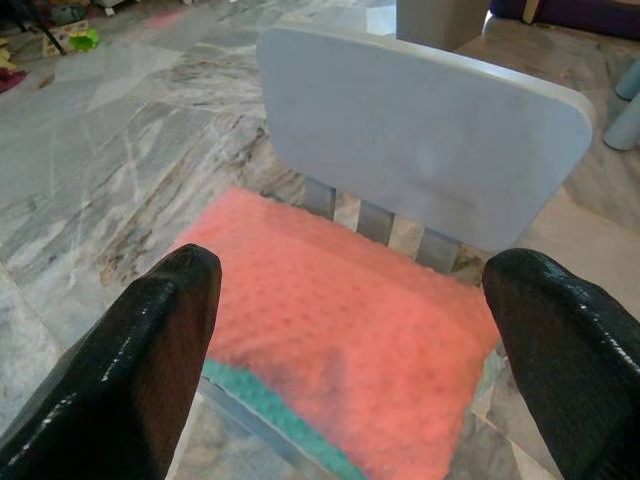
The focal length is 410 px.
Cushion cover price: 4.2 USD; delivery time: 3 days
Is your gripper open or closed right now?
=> Open
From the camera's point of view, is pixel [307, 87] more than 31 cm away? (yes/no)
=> Yes.
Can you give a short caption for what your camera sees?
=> Gripper above a cushion on a small chair
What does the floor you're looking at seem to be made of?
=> It seems to be made of marble or marble-look tiles.
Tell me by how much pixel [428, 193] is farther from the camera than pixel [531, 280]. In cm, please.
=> 38.3 cm.
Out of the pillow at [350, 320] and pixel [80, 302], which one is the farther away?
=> Pixel [80, 302].
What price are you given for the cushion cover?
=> 4.2 USD
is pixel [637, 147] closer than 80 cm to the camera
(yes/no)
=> No.
